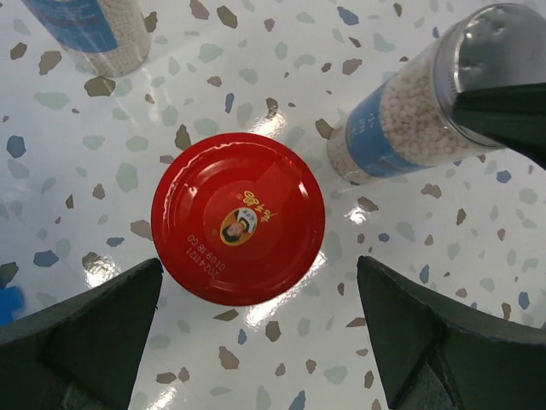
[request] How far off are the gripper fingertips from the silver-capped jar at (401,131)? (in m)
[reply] 0.100 m
